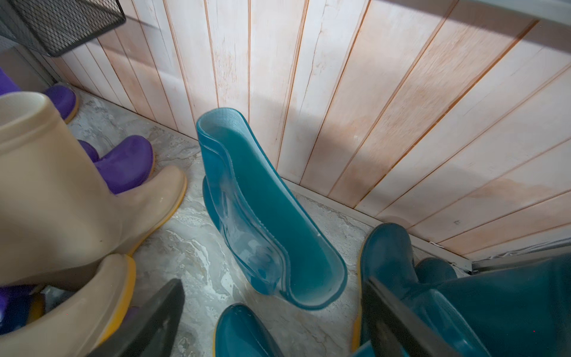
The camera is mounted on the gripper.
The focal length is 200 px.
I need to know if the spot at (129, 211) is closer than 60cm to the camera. yes
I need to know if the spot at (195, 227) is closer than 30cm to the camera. no
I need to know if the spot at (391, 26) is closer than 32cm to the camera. yes
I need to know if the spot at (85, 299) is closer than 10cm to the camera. no
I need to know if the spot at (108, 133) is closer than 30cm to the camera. no
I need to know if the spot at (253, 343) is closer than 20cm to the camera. no
